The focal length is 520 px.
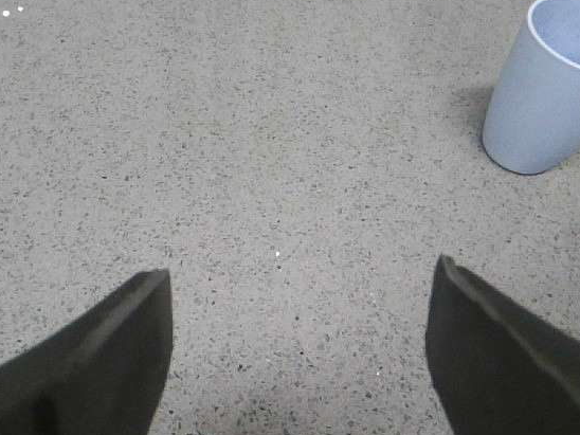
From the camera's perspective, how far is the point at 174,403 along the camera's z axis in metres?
0.269

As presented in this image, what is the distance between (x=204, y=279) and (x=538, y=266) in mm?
208

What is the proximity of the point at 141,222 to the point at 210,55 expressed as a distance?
0.539 feet

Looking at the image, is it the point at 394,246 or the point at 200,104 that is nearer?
the point at 394,246

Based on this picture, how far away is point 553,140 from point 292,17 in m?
0.243

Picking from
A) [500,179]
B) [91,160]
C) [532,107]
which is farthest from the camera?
[500,179]

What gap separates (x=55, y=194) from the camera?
0.329 m

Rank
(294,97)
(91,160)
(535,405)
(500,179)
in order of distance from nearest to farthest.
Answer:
(535,405)
(91,160)
(500,179)
(294,97)

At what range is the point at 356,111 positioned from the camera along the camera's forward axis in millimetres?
394

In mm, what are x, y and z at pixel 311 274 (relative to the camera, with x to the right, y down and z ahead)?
(13, 34, 314)

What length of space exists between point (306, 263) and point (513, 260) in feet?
0.436

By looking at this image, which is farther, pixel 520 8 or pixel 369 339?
pixel 520 8

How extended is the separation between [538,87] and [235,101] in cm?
20.8

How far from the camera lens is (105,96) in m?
0.379

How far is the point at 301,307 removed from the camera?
0.992 ft

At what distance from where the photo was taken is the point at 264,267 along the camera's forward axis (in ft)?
1.030

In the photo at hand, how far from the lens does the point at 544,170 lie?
0.368 m

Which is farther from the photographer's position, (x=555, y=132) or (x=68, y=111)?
(x=68, y=111)

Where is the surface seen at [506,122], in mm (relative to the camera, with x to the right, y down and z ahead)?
(145, -64, 342)

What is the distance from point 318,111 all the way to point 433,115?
0.091 m

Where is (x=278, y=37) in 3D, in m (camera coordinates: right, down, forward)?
(-0.010, -0.154, 0.435)

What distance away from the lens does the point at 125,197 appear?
333 millimetres

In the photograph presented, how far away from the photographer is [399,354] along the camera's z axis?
29.2cm
